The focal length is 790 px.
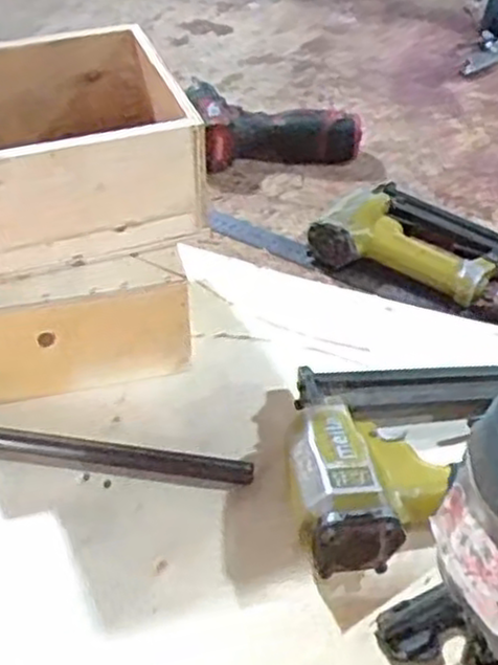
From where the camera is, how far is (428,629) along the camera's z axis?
1.225ft

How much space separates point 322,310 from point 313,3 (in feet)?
2.316

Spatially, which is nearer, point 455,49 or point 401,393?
point 401,393

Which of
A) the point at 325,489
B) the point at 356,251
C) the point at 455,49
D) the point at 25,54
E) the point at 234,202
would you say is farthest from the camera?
the point at 455,49

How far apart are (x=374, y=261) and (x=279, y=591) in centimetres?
35.3

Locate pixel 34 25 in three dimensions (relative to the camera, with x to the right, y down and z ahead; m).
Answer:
(-0.315, -0.449, 1.157)

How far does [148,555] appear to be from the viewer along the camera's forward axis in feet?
1.672

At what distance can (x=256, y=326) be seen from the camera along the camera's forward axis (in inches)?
26.02

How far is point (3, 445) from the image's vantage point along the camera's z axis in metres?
0.563

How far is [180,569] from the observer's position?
50.3 cm

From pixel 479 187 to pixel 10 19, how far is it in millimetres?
725

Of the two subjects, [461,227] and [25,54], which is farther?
[461,227]

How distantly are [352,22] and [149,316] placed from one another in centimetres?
77.6

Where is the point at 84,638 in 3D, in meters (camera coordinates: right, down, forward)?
(-0.094, 0.175, 0.467)

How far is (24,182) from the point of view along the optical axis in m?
0.508

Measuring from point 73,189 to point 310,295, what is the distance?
0.821 feet

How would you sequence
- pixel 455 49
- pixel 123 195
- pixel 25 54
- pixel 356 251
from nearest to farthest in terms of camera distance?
pixel 123 195 → pixel 25 54 → pixel 356 251 → pixel 455 49

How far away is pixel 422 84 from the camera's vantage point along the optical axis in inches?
39.88

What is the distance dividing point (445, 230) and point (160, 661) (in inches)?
19.12

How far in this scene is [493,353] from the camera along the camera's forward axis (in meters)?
0.643

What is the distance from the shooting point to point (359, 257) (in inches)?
29.31

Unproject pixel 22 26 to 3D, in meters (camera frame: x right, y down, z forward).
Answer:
(-0.330, -0.445, 1.150)

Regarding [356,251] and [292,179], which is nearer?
[356,251]
